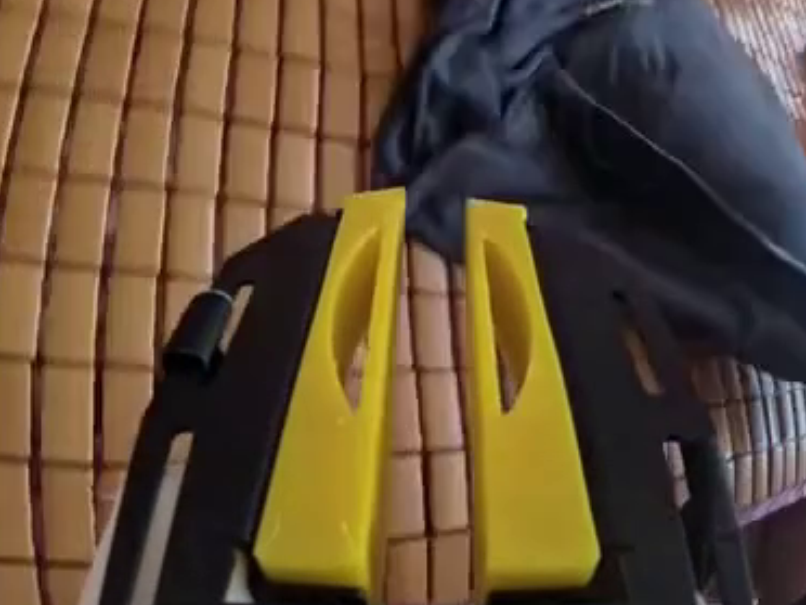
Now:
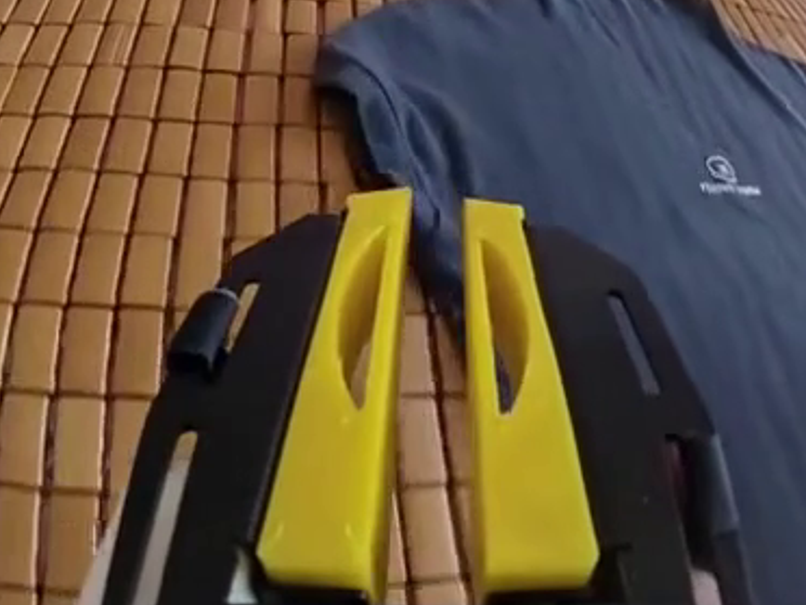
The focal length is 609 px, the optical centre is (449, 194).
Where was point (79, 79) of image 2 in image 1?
out of view
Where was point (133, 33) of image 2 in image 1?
out of view
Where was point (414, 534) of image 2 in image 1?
[175, 251]
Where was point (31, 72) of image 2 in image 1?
out of view
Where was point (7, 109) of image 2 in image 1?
out of view
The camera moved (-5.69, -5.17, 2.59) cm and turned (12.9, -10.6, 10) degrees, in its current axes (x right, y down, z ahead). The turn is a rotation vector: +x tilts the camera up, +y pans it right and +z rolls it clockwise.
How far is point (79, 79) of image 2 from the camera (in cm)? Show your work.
In image 1: out of view, so can't triangulate
Depth ≈ 38.9 cm
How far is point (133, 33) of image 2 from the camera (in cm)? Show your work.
In image 1: out of view, so can't triangulate
Depth ≈ 42.7 cm
